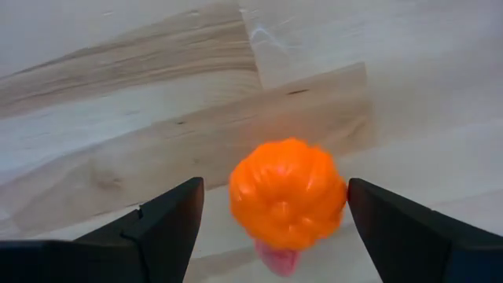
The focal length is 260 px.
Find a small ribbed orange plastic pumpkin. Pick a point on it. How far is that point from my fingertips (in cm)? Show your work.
Where the fingertips would meet: pixel (277, 188), depth: about 11.0 cm
Small ribbed orange plastic pumpkin: pixel (287, 188), depth: about 9.6 cm
Forward = object depth - fingertip depth = 9.6 - 11.0 = -1.4 cm
Right of the fingertips: about 0.2 cm
Down from the fingertips: about -0.2 cm
Straight-line distance = sqrt(forward^2 + right^2 + down^2) = sqrt((-1.4)^2 + 0.2^2 + (-0.2)^2) = 1.4 cm
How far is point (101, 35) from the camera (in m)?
0.117
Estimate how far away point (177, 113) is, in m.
0.129
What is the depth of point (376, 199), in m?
0.085
